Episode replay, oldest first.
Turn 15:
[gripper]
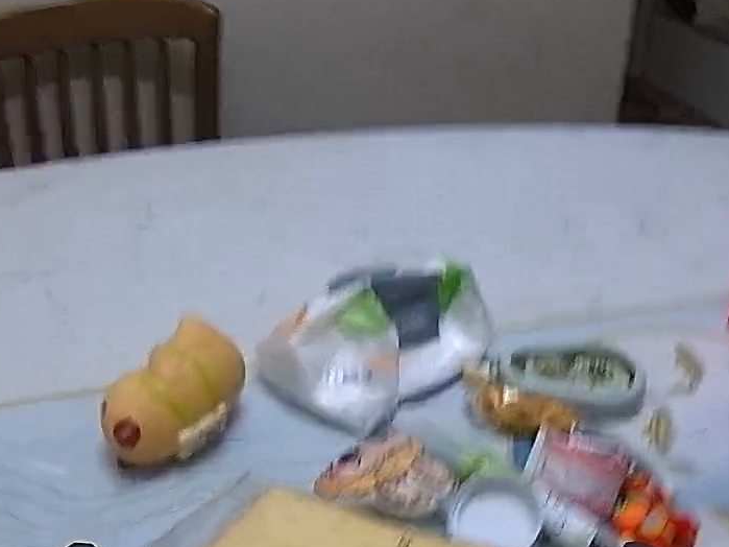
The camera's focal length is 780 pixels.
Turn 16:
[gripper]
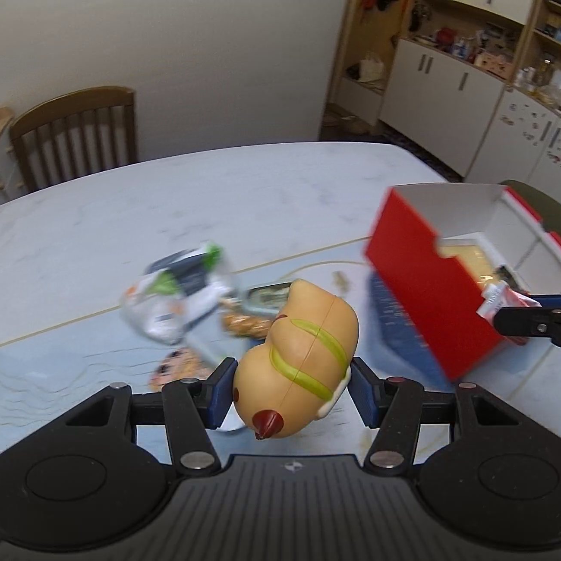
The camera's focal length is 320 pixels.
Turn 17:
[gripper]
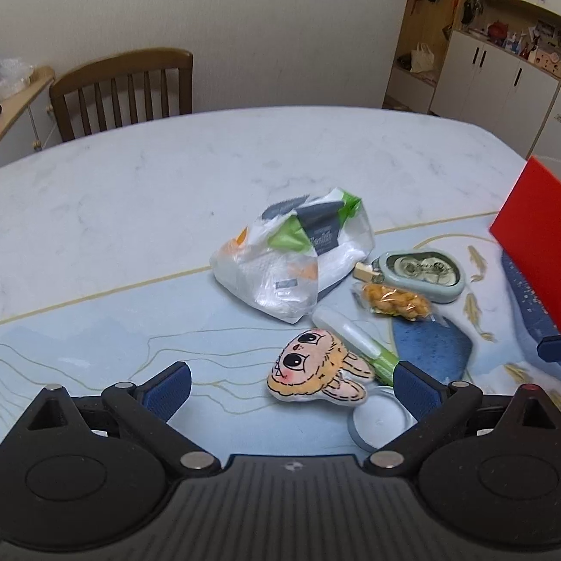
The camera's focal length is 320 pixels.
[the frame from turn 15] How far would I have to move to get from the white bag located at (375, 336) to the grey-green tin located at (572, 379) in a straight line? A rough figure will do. 11 cm
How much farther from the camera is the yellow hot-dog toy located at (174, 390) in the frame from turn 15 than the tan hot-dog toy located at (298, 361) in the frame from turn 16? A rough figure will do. 22 cm
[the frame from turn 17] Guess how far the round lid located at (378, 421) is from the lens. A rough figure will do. 18 cm
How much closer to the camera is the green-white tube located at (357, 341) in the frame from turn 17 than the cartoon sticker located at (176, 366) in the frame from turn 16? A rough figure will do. 6 cm
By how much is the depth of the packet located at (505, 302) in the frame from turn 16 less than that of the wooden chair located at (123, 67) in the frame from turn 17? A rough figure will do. 50 cm
